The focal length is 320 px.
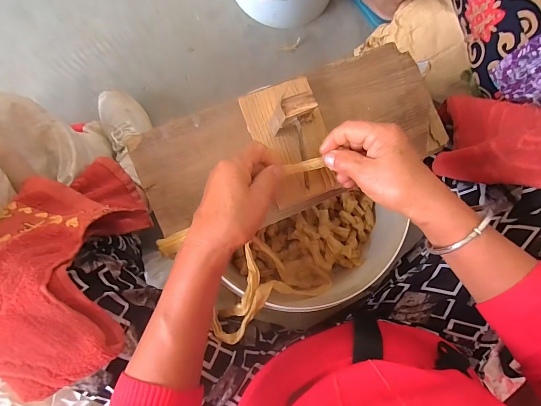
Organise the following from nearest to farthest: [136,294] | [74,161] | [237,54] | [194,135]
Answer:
[136,294], [194,135], [74,161], [237,54]

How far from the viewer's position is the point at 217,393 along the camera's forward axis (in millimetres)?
382

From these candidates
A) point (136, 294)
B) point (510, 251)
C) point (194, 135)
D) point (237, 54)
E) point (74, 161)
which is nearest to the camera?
point (510, 251)

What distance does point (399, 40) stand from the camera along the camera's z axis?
687 millimetres

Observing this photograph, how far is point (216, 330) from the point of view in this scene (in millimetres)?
419

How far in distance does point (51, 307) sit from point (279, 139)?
28.5 centimetres

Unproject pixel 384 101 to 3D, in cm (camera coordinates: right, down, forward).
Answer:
(15.2, -13.3, 42.7)

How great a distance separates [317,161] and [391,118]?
0.150m

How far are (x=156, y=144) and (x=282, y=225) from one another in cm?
23.7

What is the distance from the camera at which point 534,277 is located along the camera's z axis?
26.0cm

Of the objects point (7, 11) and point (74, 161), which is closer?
point (74, 161)

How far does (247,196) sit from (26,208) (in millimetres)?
290

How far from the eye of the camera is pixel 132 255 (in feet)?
1.477

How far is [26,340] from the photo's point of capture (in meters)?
0.303

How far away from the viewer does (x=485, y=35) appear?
42.5cm

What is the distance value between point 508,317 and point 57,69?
927mm

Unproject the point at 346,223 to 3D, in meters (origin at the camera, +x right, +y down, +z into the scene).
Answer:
(0.132, 0.036, 0.545)

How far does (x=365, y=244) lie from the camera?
1.794 ft

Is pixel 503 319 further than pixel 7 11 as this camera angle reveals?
No

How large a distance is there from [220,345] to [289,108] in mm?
304

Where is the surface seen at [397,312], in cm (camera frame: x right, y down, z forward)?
(17.6, 15.2, 42.8)

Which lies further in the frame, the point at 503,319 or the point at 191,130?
the point at 191,130

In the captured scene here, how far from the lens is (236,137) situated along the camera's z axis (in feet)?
1.389
